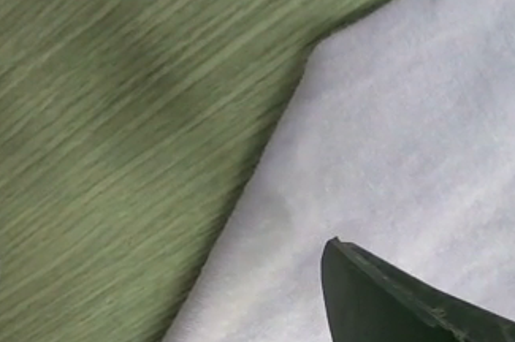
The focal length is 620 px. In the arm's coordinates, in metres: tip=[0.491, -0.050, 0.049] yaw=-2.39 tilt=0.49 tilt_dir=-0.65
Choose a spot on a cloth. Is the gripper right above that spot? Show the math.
Cloth: pixel (480, 133)
Going straight down, the gripper lands at: (167, 194)
Offset right in the picture ≈ 0.084 m
Offset up in the picture ≈ 0.021 m
Picture right, in the arm's axes = (cos(yaw), sin(yaw)) = (cos(-2.39), sin(-2.39)) = (-0.731, -0.683)
Picture up, in the arm's axes = (-sin(yaw), cos(yaw)) = (0.683, -0.731)
Move = offset right * picture right + offset up * picture up = 0.084 * (-0.731, -0.683) + 0.021 * (0.683, -0.731) = (-0.047, -0.073) m
Goal = tip + move = (0.491, -0.050) + (-0.047, -0.073) = (0.444, -0.123) m
Length of the move = sqrt((-0.047)^2 + (-0.073)^2) = 0.087 m
Lined up (within 0.02 m)? 0.087 >= 0.02, so no
